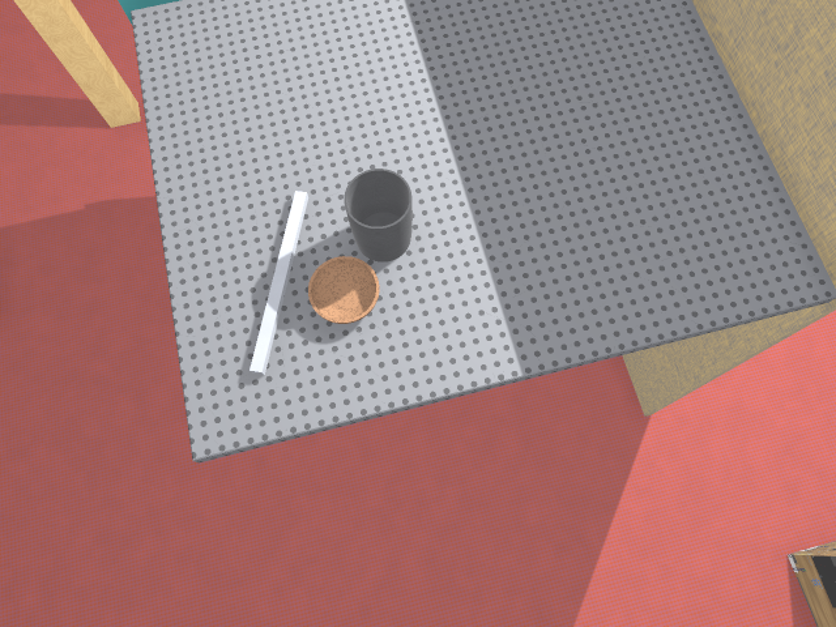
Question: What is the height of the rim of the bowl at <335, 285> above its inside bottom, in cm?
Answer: 2.4

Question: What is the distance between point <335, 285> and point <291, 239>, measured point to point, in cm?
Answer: 9.8

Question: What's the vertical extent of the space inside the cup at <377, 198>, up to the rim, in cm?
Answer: 11.7

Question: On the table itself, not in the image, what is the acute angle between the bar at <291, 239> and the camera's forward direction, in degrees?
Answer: 12

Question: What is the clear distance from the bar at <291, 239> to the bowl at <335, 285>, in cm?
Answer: 4.0

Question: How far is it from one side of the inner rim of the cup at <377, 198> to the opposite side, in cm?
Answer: 8.8

